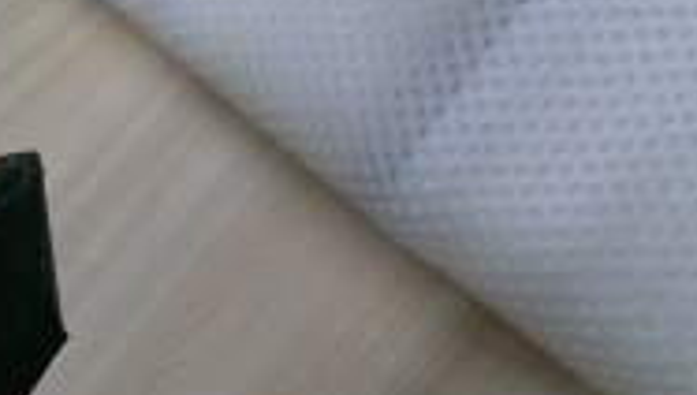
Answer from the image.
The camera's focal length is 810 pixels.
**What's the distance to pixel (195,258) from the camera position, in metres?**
0.183 metres

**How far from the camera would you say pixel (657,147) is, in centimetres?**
17.0 centimetres

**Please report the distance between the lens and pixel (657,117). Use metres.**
0.172 metres

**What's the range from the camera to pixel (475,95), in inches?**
6.9 inches

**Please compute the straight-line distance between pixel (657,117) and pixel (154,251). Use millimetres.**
115 millimetres

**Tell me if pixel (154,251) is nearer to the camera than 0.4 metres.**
yes

